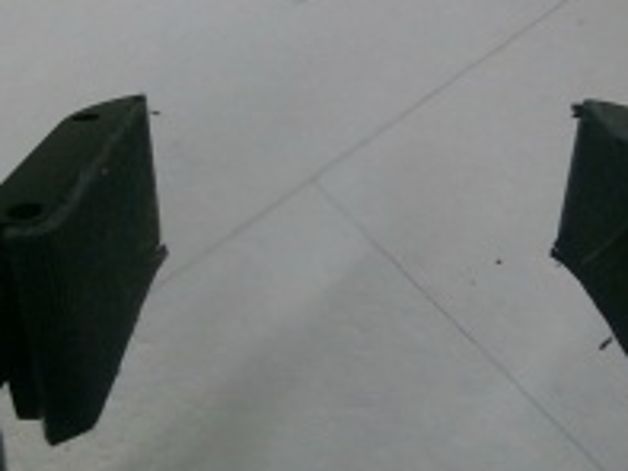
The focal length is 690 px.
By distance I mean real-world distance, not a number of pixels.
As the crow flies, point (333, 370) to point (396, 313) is two centimetres.
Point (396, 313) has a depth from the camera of fifteen centimetres.
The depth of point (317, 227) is sixteen centimetres.
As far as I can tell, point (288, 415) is fourteen centimetres from the camera.
